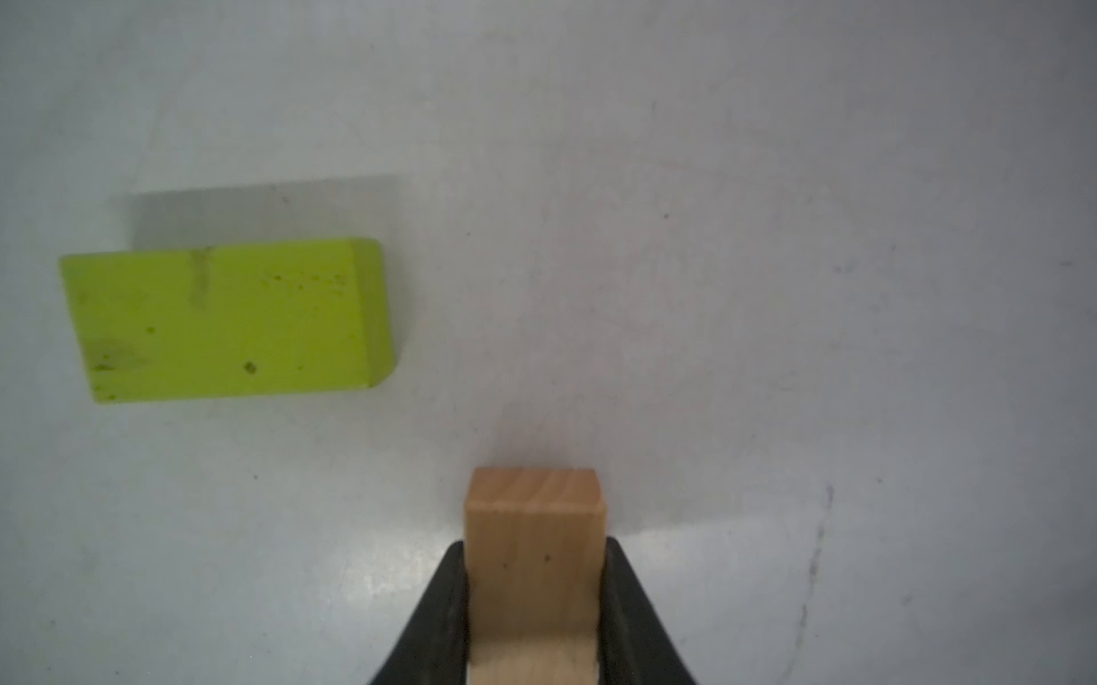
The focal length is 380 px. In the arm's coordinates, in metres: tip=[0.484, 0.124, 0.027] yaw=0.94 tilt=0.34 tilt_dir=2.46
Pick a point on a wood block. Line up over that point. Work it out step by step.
Wood block: at (535, 569)
Spot straight below the gripper: (536, 560)
Offset right in the picture ≈ -0.001 m
Offset up in the picture ≈ 0.008 m (measured in the arm's xy plane; from this camera angle, the point appears below the landing spot)
Picture right, in the arm's axes = (cos(yaw), sin(yaw)) = (cos(0.94), sin(0.94)) = (0.590, 0.808)
Picture up, in the arm's axes = (-sin(yaw), cos(yaw)) = (-0.808, 0.590)
Move = offset right * picture right + offset up * picture up = -0.001 * (0.590, 0.808) + 0.008 * (-0.808, 0.590) = (-0.007, 0.004) m
Goal = tip + move = (0.484, 0.124) + (-0.007, 0.004) = (0.477, 0.128) m
Length of the move = sqrt((-0.007)^2 + 0.004^2) = 0.008 m
Lined up to begin with (within 0.02 m)? 0.008 < 0.02, so yes
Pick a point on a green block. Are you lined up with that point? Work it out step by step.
Green block: at (224, 319)
Spot straight below the gripper: (536, 560)
Offset right in the picture ≈ -0.064 m
Offset up in the picture ≈ 0.056 m
Picture right, in the arm's axes = (cos(yaw), sin(yaw)) = (cos(0.94), sin(0.94)) = (0.590, 0.808)
Picture up, in the arm's axes = (-sin(yaw), cos(yaw)) = (-0.808, 0.590)
Move = offset right * picture right + offset up * picture up = -0.064 * (0.590, 0.808) + 0.056 * (-0.808, 0.590) = (-0.083, -0.019) m
Goal = tip + move = (0.484, 0.124) + (-0.083, -0.019) = (0.401, 0.105) m
Length of the move = sqrt((-0.083)^2 + (-0.019)^2) = 0.085 m
Lined up (within 0.02 m)? 0.085 >= 0.02, so no
